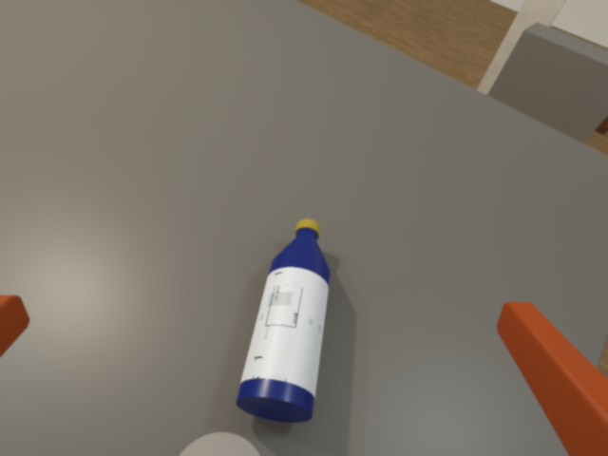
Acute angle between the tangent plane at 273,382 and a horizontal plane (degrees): 10°
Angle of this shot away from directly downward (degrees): 41°
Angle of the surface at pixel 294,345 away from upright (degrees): 79°
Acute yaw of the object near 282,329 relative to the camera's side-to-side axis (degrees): 81°
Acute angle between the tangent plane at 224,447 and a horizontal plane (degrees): 0°
